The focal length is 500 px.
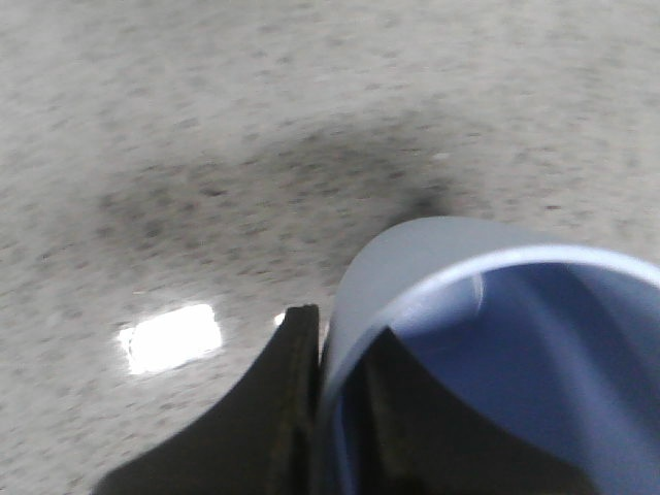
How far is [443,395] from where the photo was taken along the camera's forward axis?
3.19 inches

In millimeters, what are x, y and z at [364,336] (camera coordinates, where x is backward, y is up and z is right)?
(-98, -22, 6)

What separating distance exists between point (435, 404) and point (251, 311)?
0.383ft

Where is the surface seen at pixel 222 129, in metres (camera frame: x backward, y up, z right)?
(-0.178, 0.034, -0.038)

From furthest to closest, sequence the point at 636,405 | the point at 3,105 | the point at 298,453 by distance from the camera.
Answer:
the point at 3,105
the point at 636,405
the point at 298,453

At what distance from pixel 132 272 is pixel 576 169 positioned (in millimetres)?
171

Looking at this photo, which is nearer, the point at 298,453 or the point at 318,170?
the point at 298,453

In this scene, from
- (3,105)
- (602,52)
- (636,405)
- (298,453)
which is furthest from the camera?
(602,52)

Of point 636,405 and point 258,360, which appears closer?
point 258,360

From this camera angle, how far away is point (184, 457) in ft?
0.210

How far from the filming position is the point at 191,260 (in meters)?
0.181

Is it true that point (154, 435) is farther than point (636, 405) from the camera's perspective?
Yes

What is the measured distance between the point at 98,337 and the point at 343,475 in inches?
4.54

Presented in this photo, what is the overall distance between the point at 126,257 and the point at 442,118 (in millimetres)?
125

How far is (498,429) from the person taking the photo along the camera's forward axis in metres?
0.072

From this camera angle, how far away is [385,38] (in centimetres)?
18.4

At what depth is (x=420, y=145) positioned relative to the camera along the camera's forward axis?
18.9cm

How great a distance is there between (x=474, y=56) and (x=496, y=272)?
8.0cm

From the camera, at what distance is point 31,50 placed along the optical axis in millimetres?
168

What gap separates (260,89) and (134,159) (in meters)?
0.050

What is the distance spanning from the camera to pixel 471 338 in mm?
185

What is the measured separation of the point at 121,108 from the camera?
173mm

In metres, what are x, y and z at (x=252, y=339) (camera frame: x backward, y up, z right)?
(-0.187, -0.042, -0.029)
